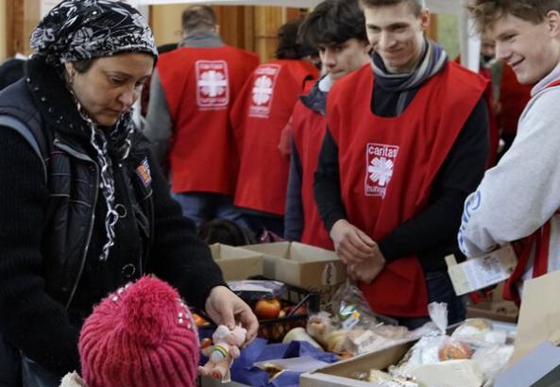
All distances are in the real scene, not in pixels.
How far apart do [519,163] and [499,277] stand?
31 cm

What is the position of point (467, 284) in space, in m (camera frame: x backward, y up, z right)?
(-2.42, -0.22, 0.45)

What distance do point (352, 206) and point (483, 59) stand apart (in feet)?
11.2

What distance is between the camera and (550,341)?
1.79m

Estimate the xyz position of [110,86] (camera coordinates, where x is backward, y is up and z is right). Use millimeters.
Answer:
(-1816, 194, -307)

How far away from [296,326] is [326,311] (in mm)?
251

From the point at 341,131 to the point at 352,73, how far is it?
0.68 ft

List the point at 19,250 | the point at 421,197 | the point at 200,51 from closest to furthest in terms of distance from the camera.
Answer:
the point at 19,250 < the point at 421,197 < the point at 200,51

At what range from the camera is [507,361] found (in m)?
1.94

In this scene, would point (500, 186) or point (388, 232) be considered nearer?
point (500, 186)

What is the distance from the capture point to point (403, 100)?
2.83 meters

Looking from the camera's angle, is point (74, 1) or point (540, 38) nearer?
point (74, 1)

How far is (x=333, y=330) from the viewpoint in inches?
98.8

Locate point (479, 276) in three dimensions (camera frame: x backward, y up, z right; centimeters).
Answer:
(-239, -20, 47)

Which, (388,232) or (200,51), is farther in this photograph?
(200,51)

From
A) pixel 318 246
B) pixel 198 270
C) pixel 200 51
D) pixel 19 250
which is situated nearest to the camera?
pixel 19 250

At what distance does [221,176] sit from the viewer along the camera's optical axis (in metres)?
4.85

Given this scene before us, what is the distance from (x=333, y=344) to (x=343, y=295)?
37 cm

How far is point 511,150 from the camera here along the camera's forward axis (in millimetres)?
2214

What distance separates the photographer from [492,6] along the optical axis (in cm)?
233

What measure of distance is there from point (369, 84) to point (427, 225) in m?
0.46

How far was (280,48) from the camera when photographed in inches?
183

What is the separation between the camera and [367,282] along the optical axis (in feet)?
9.40
